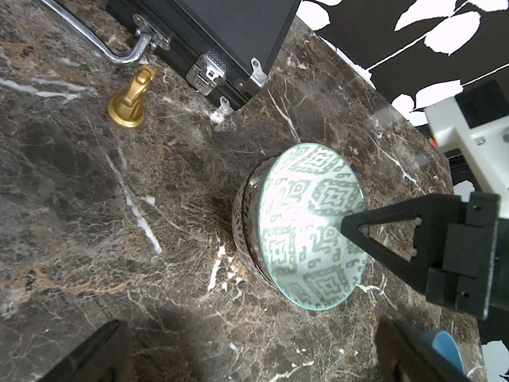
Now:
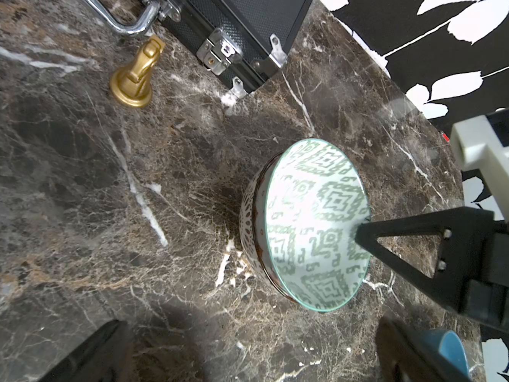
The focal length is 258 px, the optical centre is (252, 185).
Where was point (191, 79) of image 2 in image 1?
[181, 100]
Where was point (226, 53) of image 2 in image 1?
[211, 76]
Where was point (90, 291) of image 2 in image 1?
[90, 296]
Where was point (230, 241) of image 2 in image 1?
[221, 247]
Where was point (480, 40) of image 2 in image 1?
[456, 51]
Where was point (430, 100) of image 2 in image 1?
[415, 108]
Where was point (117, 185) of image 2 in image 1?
[115, 199]
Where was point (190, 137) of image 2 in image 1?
[181, 152]
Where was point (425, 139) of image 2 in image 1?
[412, 146]
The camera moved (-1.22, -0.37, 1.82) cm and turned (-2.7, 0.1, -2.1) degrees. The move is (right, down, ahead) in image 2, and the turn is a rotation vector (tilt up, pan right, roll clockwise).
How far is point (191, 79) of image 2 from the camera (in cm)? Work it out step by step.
In image 1: (181, 100)
Lens distortion: small, but non-square pixels can throw off triangulation
Depth by eye ≈ 23.2 cm
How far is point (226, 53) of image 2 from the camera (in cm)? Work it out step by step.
In image 1: (211, 76)
Lens distortion: small, but non-square pixels can throw off triangulation
Depth by eye ≈ 19.0 cm
